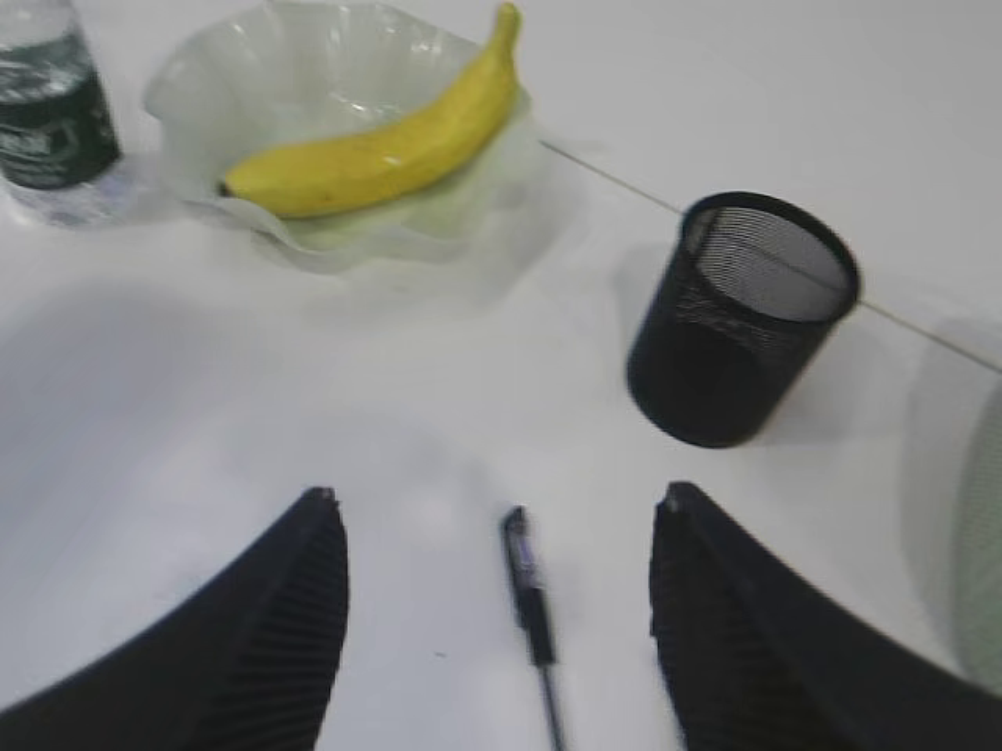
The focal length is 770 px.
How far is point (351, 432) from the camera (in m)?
0.38
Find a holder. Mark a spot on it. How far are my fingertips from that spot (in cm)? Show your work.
Where the fingertips would meet: pixel (496, 507), depth: about 12.1 cm
Holder: pixel (744, 321), depth: about 32.7 cm
Forward = object depth - fingertip depth = 32.7 - 12.1 = 20.6 cm
Right of the fingertips: about 10.3 cm
Down from the fingertips: about -3.6 cm
Total distance = sqrt(forward^2 + right^2 + down^2) = sqrt(20.6^2 + 10.3^2 + (-3.6)^2) = 23.3 cm
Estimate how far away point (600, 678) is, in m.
0.32
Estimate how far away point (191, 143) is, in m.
0.43
